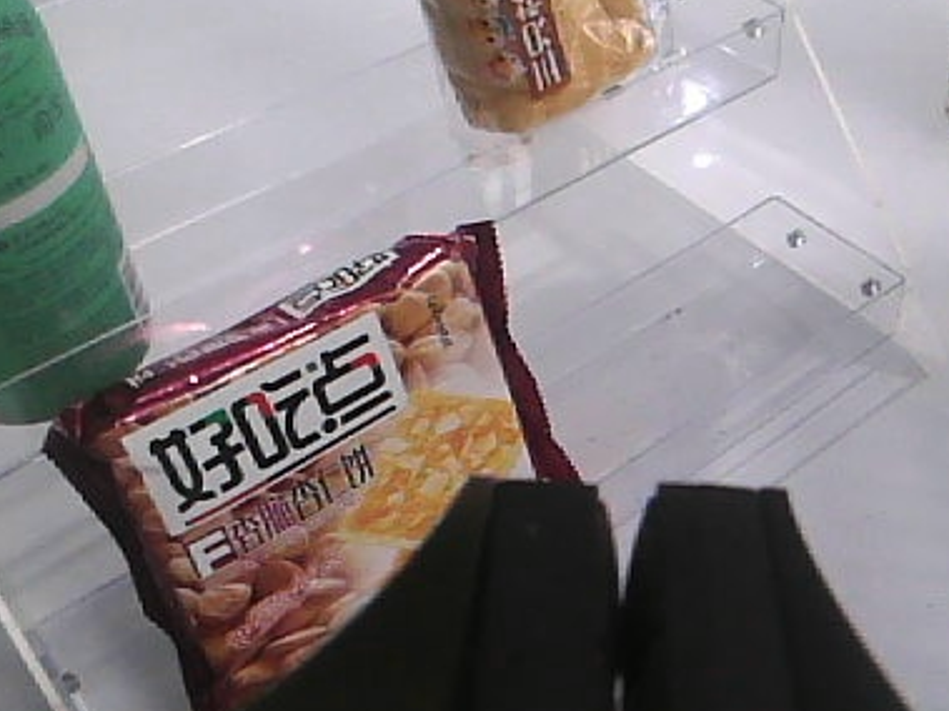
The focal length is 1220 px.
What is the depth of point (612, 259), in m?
0.580
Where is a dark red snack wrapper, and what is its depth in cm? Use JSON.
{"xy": [271, 466], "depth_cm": 36.3}
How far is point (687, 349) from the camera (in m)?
0.535
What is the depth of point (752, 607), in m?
0.095
